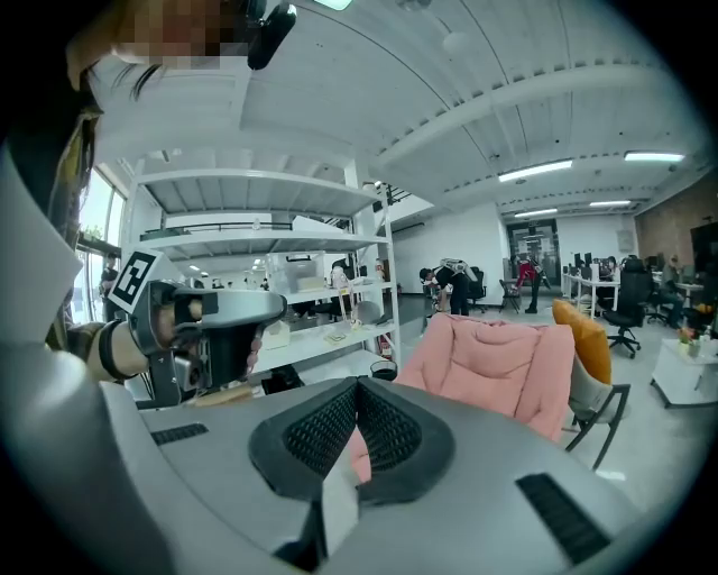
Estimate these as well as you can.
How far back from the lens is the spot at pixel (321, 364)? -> roughly 182.6 cm
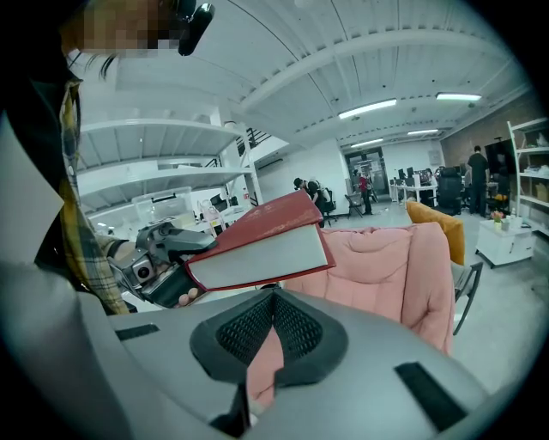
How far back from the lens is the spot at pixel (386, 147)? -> roughly 376.9 cm
